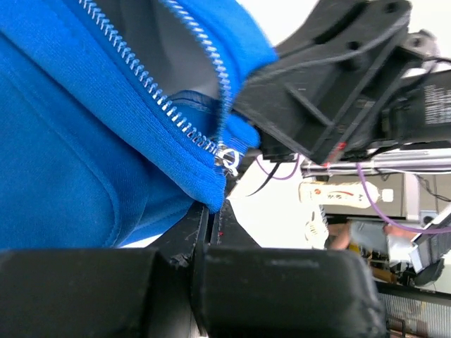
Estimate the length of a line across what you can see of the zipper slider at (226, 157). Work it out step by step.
Real span ≈ 1.1 cm
Endpoints: (225, 172), (228, 148)
Span in the image = √((228 − 225)² + (172 − 148)²) = 24 px
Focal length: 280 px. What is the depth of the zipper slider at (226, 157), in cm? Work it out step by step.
Depth = focal length × real span / span in the image = 280 × 1.1 / 24 = 12.8 cm
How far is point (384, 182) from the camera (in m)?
0.682
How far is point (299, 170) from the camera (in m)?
0.782
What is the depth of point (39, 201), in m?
0.126
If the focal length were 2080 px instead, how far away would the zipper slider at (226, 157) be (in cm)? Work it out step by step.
Depth = focal length × real span / span in the image = 2080 × 1.1 / 24 = 95.3 cm
